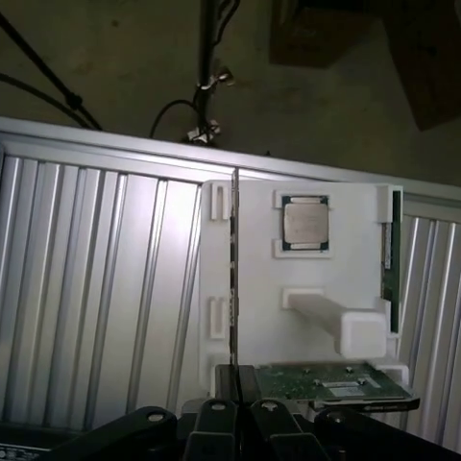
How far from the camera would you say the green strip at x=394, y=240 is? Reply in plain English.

Estimated at 35.5 cm.

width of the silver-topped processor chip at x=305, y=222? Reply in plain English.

Somewhere near 4.4 cm.

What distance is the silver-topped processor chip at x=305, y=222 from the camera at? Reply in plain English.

Maybe 35.9 cm.

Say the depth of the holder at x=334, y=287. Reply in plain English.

Around 37.2 cm.

